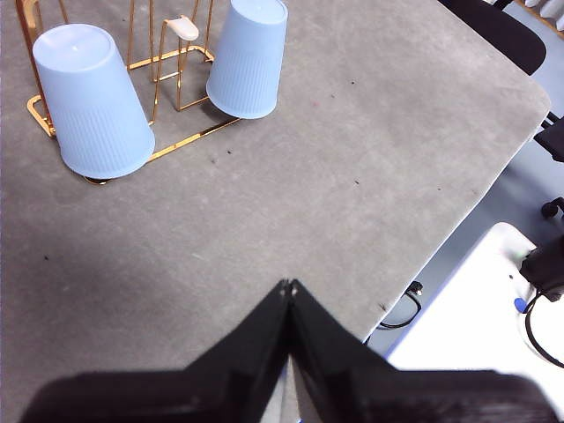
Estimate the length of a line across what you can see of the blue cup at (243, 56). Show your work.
True size ≈ 6.7 cm
Opposite edges: (217, 53), (281, 62)
Size in the image = √((281 - 217)² + (62 - 53)²) = 65 px
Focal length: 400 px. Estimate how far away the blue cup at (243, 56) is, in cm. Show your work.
Depth = focal length · true size / size in the image = 400 · 6.7 / 65 = 41.2 cm
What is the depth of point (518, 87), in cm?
74.9
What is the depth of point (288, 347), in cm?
11.8
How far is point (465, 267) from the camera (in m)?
0.500
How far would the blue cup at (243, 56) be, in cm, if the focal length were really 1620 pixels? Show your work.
Depth = focal length · true size / size in the image = 1620 · 6.7 / 65 = 167.0 cm
